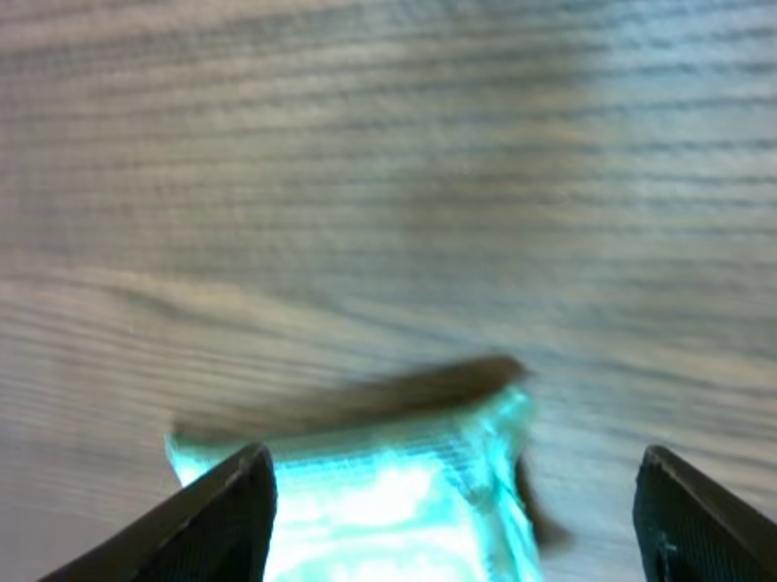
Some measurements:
Prompt: From the tips of the fingers, how far forward along the approach axis is the teal pouch in centimeters?
Response: About 5.3cm.

Prompt: to point at the teal pouch how must the gripper move in left right and up down
(Unit: centimeters)
Response: I'd say 1.7cm left and 6.5cm down.

